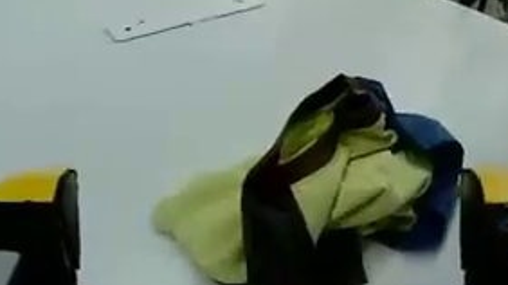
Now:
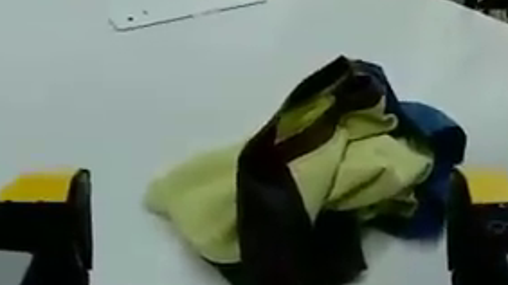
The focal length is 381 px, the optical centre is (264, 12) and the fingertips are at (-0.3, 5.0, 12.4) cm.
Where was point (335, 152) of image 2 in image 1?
[336, 172]
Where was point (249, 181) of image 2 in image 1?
[254, 204]
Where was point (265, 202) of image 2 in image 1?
[270, 224]
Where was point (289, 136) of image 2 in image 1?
[291, 157]
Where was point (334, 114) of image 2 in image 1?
[334, 132]
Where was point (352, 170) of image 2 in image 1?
[352, 190]
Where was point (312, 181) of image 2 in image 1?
[314, 202]
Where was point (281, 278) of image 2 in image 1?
out of view
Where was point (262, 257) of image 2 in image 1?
[267, 276]
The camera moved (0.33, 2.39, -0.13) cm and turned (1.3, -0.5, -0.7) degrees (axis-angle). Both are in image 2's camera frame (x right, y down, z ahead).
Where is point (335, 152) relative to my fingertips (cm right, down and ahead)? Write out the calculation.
Same point in image 1: (336, 172)
Lens distortion: too large to triangulate
Depth ≈ 26.4 cm
Right of the camera ≈ 5.3 cm
Down from the camera ≈ 10.3 cm
Offset = (right, down, depth) - fingertips = (5.3, 10.3, 26.4) - (-0.3, 5.0, 12.4) = (5.6, 5.3, 14.0) cm
Between the fingers? no
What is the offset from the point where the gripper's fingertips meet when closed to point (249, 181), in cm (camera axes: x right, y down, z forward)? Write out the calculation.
Same point in image 1: (254, 204)
Lens distortion: too large to triangulate
Depth ≈ 21.9 cm
Right of the camera ≈ -0.9 cm
Down from the camera ≈ 10.4 cm
Offset = (right, down, depth) - fingertips = (-0.9, 10.4, 21.9) - (-0.3, 5.0, 12.4) = (-0.6, 5.4, 9.5) cm
Between the fingers? no
